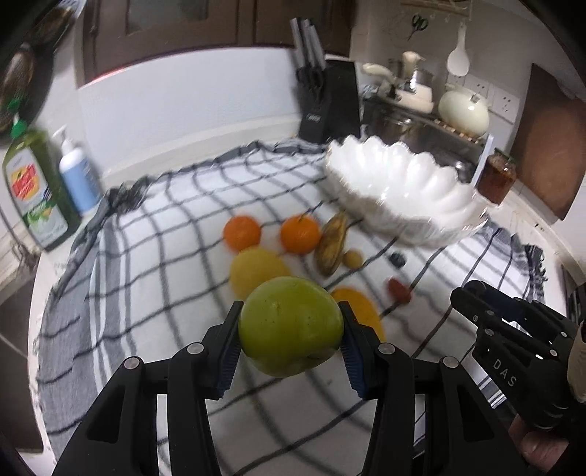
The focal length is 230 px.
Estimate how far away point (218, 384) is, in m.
0.062
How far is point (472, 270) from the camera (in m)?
0.257
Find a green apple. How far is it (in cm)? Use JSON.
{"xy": [289, 326], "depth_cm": 8.4}
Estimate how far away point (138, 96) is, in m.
0.287
